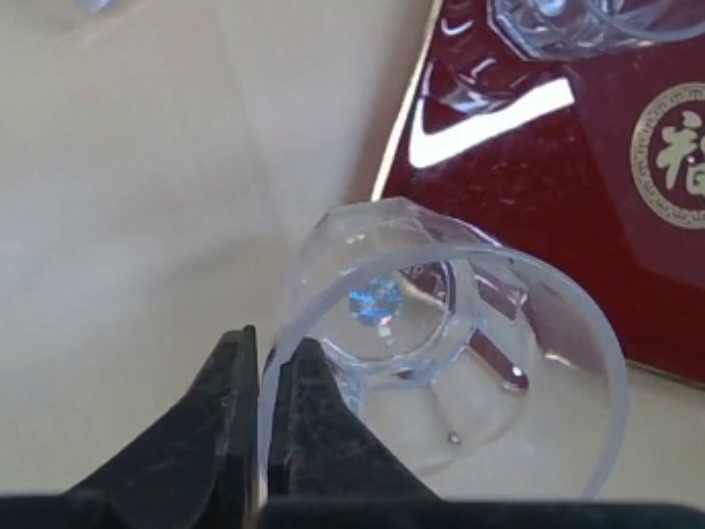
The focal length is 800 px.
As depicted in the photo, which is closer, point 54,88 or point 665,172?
point 54,88

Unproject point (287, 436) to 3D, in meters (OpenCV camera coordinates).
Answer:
(-0.008, 0.020, 0.094)

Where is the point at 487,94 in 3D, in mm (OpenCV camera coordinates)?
(48, -61, 292)

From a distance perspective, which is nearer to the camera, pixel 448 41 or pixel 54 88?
pixel 54 88

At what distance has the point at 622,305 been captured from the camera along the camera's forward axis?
12.06 inches

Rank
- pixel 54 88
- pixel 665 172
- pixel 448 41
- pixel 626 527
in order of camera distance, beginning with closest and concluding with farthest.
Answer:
pixel 626 527, pixel 54 88, pixel 448 41, pixel 665 172

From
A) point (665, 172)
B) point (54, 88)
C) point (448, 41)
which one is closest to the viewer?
point (54, 88)

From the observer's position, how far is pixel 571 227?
301mm

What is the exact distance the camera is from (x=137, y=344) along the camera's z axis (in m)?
0.270

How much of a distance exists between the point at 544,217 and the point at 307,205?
88 millimetres

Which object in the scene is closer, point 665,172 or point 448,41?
point 448,41

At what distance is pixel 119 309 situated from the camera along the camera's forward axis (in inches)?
10.56

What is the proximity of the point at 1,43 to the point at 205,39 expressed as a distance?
67 mm

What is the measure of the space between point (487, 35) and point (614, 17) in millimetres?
44

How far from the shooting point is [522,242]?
29.7 centimetres

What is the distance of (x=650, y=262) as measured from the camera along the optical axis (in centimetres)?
30.9

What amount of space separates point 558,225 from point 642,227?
0.112ft

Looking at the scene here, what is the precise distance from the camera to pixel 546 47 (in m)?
0.291

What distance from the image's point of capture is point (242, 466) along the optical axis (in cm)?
8.6

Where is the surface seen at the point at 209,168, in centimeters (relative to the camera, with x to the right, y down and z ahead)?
(-4.9, -3.3, 27.3)

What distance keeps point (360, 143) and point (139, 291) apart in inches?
3.65

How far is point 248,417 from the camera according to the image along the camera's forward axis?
10.2 centimetres

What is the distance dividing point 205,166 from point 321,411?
18.5 centimetres
